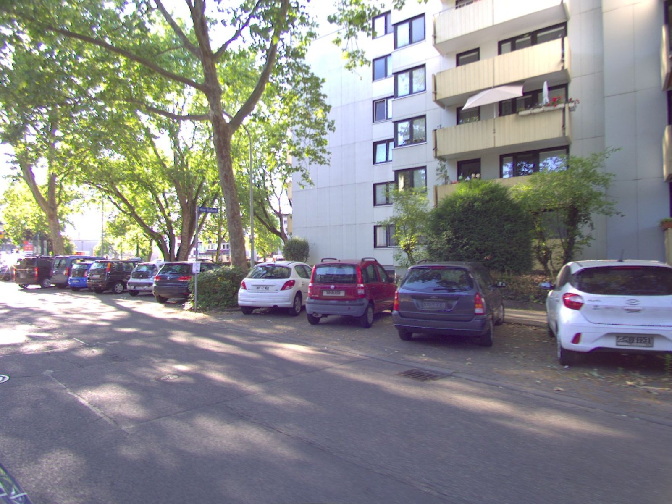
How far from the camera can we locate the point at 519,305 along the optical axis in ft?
39.5

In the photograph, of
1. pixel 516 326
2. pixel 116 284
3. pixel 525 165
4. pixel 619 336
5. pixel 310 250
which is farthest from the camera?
pixel 310 250

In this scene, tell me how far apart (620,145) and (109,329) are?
53.0 ft

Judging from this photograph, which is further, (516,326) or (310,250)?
(310,250)

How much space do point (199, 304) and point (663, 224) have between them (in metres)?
14.3

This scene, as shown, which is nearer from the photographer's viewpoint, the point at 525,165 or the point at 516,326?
the point at 516,326

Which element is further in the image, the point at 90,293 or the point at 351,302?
the point at 90,293

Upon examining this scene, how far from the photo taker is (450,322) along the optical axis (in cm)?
694

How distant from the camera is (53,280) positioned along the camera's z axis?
21940 mm

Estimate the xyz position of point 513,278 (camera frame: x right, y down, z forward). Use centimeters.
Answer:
(547, 80, 1323)

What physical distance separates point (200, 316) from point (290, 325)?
2.86 metres

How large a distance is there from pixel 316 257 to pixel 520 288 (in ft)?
65.1

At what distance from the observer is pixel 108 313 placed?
1396 cm

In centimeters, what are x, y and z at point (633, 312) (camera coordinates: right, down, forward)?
(379, 75, 555)

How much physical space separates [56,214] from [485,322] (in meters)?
30.8

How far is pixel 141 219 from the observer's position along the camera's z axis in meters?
40.1

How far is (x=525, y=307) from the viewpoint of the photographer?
39.2ft

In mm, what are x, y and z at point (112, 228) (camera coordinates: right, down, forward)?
(-30669, -3199, 56188)

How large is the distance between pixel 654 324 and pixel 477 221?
851 cm

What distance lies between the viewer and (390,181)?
90.2 ft

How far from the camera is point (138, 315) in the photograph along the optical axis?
13402mm

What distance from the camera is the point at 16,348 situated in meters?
7.68

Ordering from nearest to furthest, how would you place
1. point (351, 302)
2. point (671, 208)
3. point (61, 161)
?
point (351, 302)
point (671, 208)
point (61, 161)
